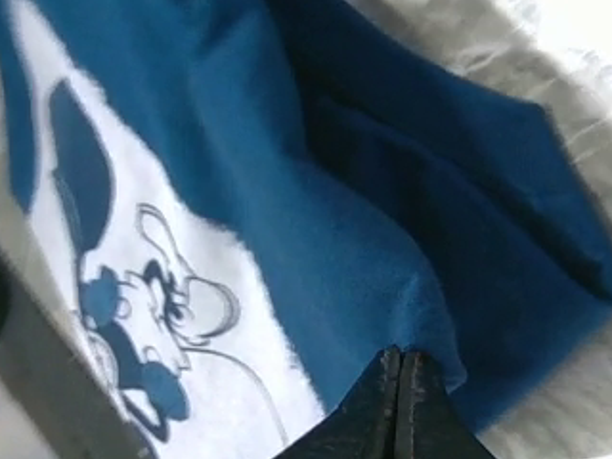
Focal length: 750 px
Q: Need depth of the spot at pixel (555, 370) from the camera.
A: About 195 millimeters
Q: Measure the spot at pixel (305, 262) to the spot at pixel (555, 370), straight line.
A: About 75 millimeters
Q: As seen in the photo, which lies farther from the camera: the spot at pixel (368, 442) or the spot at pixel (259, 73)?
A: The spot at pixel (259, 73)
Q: which is deeper the spot at pixel (352, 427) or the spot at pixel (305, 262)
A: The spot at pixel (305, 262)
Q: What's the depth of the spot at pixel (337, 138) in this frame?
A: About 213 millimeters
Q: what's the real distance the spot at pixel (471, 299) to the spot at pixel (352, 427)
A: About 100 millimeters
Q: I want to know how far the spot at pixel (471, 299) is from the camera.
A: About 193 millimeters
